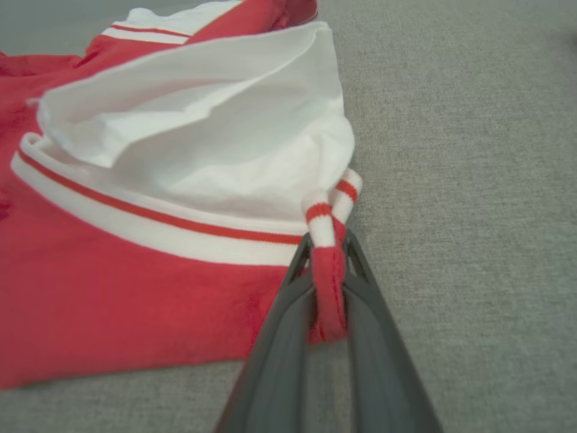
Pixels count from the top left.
**Question:** Camera-to-garment at 83,300 range?
**Answer:** approximately 0.115 m

**Question:** Camera-to-point 48,404 range?
**Answer:** approximately 0.105 m

**Question:** Camera-to-point 313,89 range?
**Answer:** approximately 0.130 m

**Question:** Camera-to-point 74,407 range?
**Answer:** approximately 0.103 m

**Question:** Camera-to-point 246,123 range?
**Answer:** approximately 0.122 m

